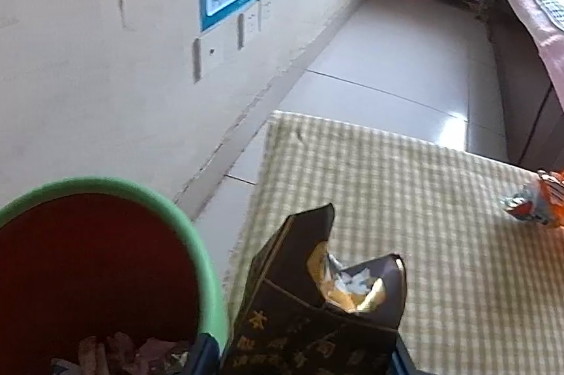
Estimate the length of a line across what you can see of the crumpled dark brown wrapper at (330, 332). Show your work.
True size ≈ 4.0 cm
Edges: (241, 303), (392, 352)
Apparent size = √((392 − 241)² + (352 − 303)²) = 159 px
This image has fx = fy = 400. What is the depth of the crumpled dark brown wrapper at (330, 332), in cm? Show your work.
Depth = focal length × true size / apparent size = 400 × 4.0 / 159 = 10.1 cm
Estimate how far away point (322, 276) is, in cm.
9.5
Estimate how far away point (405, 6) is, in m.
1.92
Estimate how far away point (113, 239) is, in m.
0.32
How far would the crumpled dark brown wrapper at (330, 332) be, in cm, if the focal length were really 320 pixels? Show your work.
Depth = focal length × true size / apparent size = 320 × 4.0 / 159 = 8.1 cm
